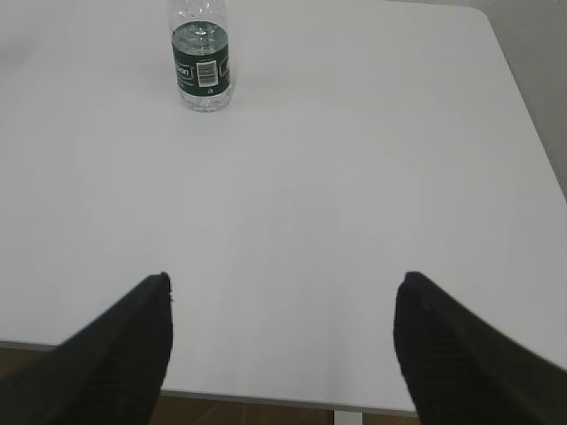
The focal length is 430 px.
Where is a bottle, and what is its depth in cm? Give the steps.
Position in the image: (198, 21)
Endpoints: (174, 56), (228, 53)
Span in the image = sqrt((228 - 174)^2 + (56 - 53)^2) = 54 px
Real span: about 5.2 cm
Depth = focal length * real span / span in the image = 430 * 5.2 / 54 = 41.4 cm
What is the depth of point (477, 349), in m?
0.083
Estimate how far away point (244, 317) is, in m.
0.330
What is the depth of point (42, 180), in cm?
39.4
